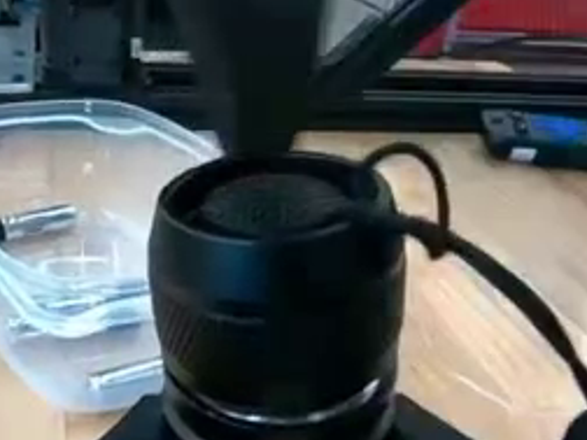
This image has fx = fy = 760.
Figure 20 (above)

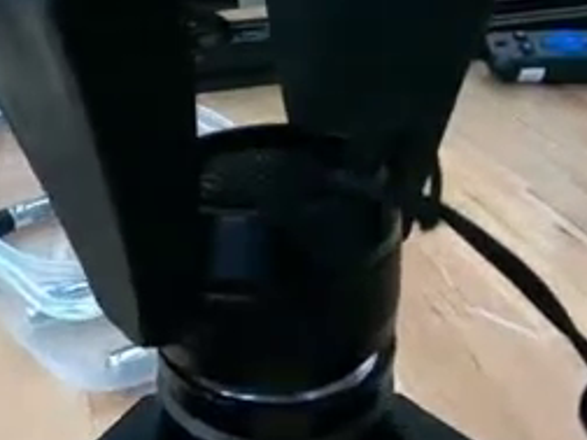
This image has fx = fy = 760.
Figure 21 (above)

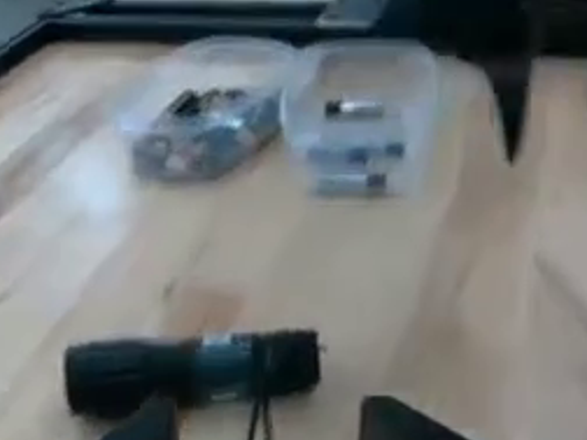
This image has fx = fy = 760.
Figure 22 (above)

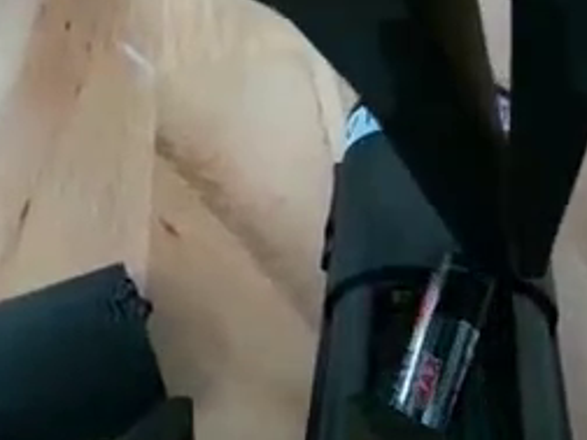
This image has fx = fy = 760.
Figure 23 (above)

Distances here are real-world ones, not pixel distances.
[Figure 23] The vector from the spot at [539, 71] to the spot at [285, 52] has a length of 14 cm.
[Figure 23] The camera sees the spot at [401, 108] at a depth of 11 cm.
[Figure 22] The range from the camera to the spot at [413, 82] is 61 cm.
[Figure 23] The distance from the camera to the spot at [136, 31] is 26 cm.
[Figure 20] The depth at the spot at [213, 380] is 7 cm.
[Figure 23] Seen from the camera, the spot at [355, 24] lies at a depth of 10 cm.
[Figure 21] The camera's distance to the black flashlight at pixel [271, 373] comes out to 7 cm.
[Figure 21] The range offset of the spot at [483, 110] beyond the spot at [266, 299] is 29 cm.
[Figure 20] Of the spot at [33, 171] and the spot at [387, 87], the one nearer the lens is the spot at [33, 171].
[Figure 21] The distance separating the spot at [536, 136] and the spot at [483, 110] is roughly 3 cm.
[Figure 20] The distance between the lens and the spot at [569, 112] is 46 cm.
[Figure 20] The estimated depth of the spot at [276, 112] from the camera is 9 cm.
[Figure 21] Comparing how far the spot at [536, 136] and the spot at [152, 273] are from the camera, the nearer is the spot at [152, 273].
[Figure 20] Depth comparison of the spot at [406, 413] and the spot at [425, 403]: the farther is the spot at [425, 403].
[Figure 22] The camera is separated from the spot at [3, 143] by 57 cm.
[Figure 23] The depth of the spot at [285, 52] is 24 cm.
